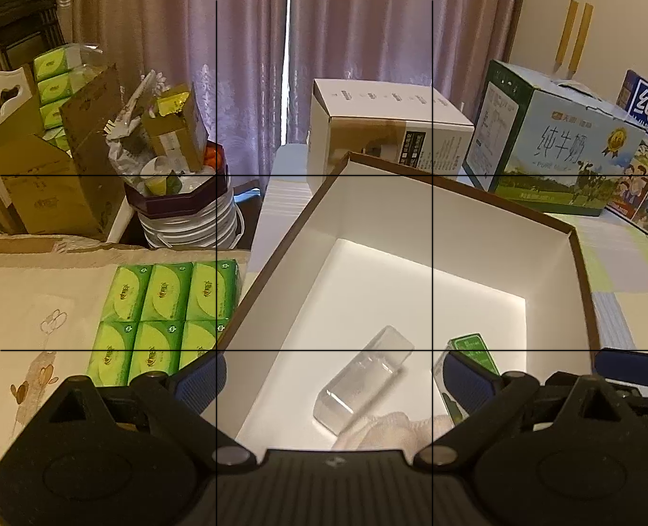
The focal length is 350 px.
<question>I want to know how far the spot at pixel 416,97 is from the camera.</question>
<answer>The spot at pixel 416,97 is at a depth of 41.1 cm.</answer>
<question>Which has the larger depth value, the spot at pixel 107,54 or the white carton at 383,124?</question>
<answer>Out of the spot at pixel 107,54 and the white carton at 383,124, the one further from the camera is the spot at pixel 107,54.</answer>
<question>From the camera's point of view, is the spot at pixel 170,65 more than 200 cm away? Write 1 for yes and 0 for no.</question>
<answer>0</answer>
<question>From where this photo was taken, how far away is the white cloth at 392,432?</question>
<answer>The distance from the camera to the white cloth at 392,432 is 21.0 cm.</answer>
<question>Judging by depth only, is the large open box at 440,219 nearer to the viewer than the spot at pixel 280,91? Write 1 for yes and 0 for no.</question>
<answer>1</answer>
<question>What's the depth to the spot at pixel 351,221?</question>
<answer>The spot at pixel 351,221 is at a depth of 38.4 cm.</answer>
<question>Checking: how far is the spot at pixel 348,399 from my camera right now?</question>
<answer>From where the picture was taken, the spot at pixel 348,399 is about 22.9 cm away.</answer>
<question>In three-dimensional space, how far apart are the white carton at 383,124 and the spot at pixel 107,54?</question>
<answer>The spot at pixel 107,54 lies at a distance from the white carton at 383,124 of about 135.7 cm.</answer>
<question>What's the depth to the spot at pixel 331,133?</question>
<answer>The estimated depth of the spot at pixel 331,133 from the camera is 36.1 cm.</answer>
